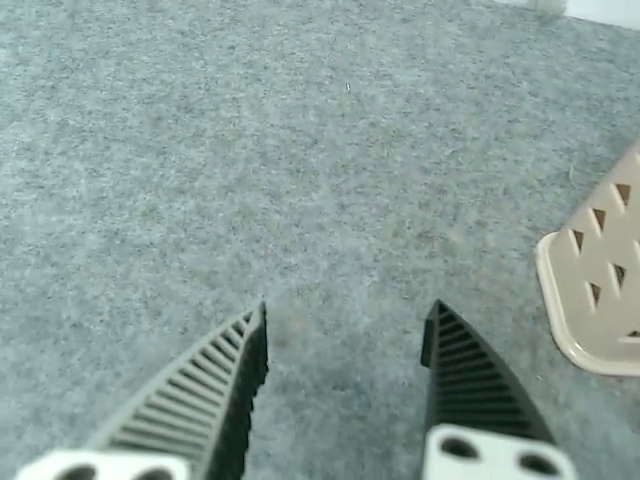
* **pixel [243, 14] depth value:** 30.6cm.
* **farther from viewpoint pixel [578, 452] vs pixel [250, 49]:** Pixel [250, 49].
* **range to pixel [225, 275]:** 20.1cm.
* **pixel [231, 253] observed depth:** 20.7cm.
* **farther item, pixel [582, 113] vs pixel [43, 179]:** Pixel [582, 113].
